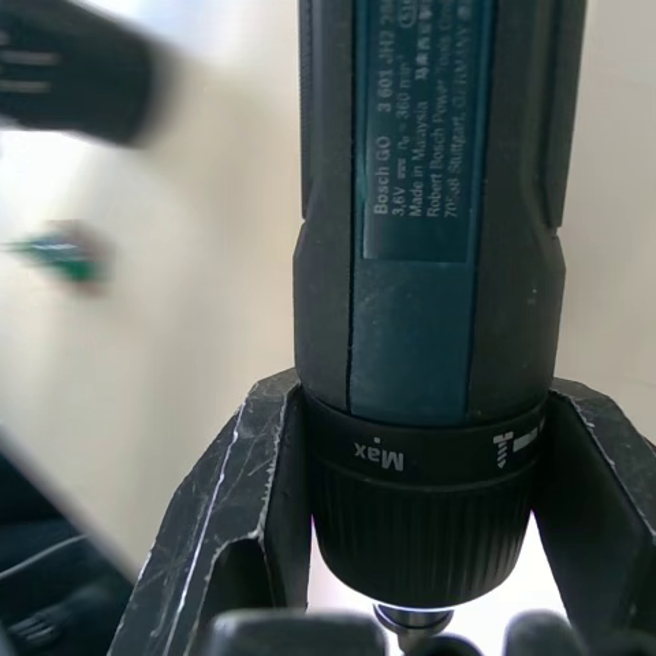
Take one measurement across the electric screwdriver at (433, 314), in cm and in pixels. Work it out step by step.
True size ≈ 3.5 cm
Edge pixels: (296, 311), (560, 318)
Apparent size = √((560 − 296)² + (318 − 311)²) = 264 px
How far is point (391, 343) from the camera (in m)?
0.066
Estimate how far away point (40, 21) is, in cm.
17.6
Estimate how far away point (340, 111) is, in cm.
6.2
